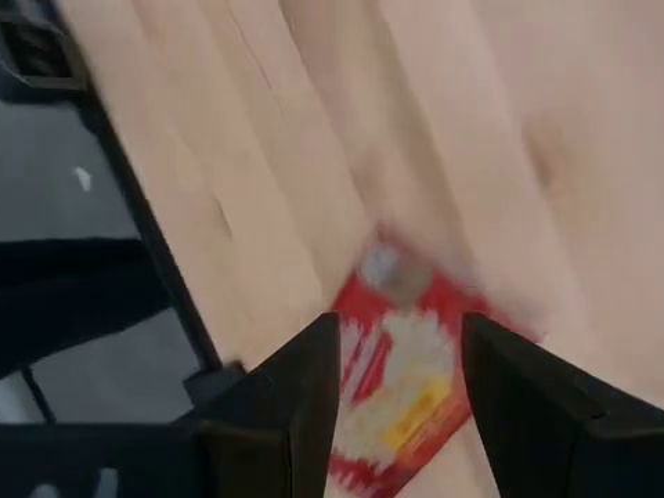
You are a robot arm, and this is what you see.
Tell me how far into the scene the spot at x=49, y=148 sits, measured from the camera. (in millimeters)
1329 mm.
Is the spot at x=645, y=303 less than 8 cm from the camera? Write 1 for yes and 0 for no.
0
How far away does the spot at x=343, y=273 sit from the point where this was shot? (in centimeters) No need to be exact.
27 cm from the camera.
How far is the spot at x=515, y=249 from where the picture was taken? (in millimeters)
223 mm or so.
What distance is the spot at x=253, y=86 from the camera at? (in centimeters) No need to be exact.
Approximately 27 cm.
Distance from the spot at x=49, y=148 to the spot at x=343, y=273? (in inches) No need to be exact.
Looks like 54 in.
